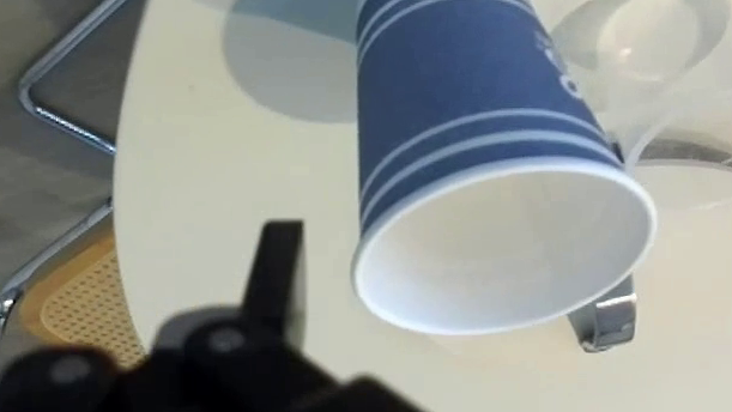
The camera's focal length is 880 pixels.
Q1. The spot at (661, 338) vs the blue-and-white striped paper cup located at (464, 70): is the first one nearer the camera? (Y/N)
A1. N

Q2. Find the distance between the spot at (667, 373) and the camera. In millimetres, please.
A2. 619 millimetres

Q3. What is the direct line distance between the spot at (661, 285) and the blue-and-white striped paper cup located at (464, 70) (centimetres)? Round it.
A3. 31 centimetres

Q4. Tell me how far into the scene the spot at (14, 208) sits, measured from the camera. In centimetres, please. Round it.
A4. 173 centimetres

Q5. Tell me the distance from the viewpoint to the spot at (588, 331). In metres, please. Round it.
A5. 0.51 metres

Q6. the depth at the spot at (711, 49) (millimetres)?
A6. 364 millimetres

